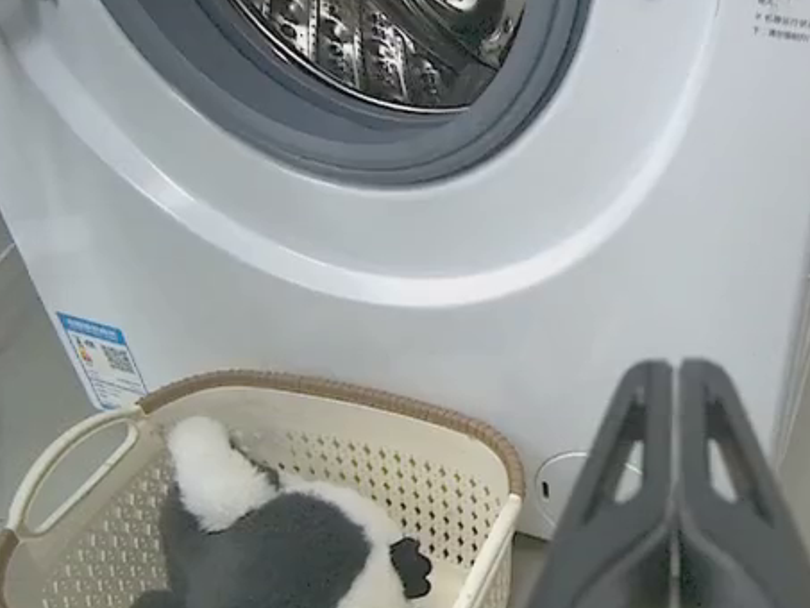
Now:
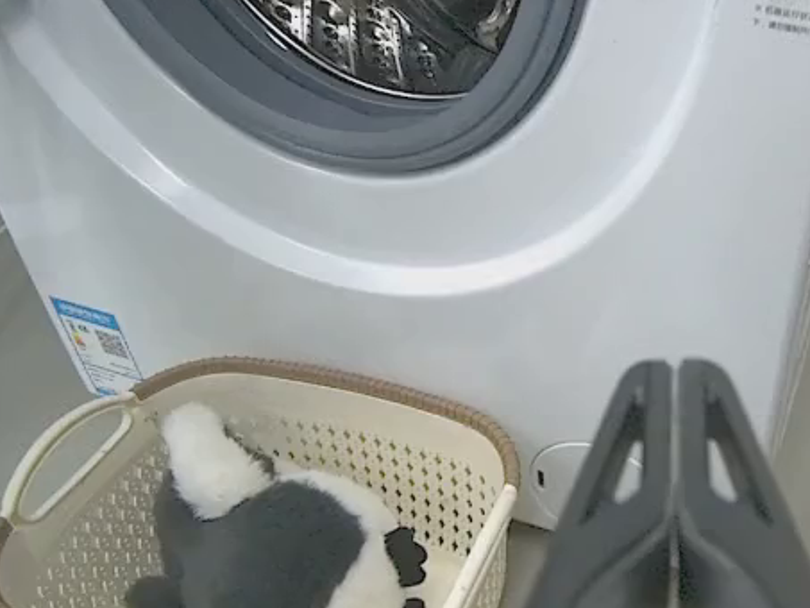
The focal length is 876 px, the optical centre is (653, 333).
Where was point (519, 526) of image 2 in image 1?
[523, 538]
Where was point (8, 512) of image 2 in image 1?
[14, 524]
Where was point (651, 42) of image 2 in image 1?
[653, 51]
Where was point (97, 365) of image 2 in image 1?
[103, 381]
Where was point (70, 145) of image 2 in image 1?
[78, 161]
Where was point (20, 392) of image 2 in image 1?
[26, 408]
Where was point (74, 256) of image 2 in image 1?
[81, 272]
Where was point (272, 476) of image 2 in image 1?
[277, 488]
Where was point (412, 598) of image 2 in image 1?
out of view
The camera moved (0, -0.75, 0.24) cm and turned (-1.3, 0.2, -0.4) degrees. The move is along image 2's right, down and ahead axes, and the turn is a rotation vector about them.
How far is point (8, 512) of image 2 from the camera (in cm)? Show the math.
In image 1: (14, 524)
Lens distortion: too large to triangulate
Depth ≈ 52.3 cm
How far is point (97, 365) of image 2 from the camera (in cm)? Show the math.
In image 1: (103, 381)
Lens distortion: small
Without the rotation = (103, 381) rotated by (1.3, -0.2, 0.4) degrees = (99, 357)
Shift in y = 357 - 365 = -8 px, too small to triangulate
Depth ≈ 74.3 cm
